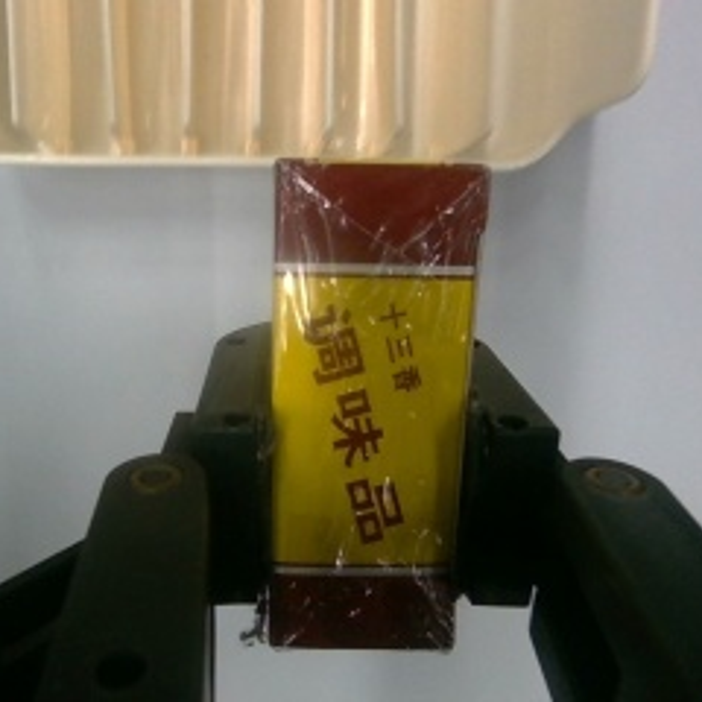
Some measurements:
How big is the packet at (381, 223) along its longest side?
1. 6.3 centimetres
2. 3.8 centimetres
1
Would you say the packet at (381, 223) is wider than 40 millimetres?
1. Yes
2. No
2
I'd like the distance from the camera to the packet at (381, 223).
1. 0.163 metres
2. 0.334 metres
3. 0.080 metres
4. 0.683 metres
3
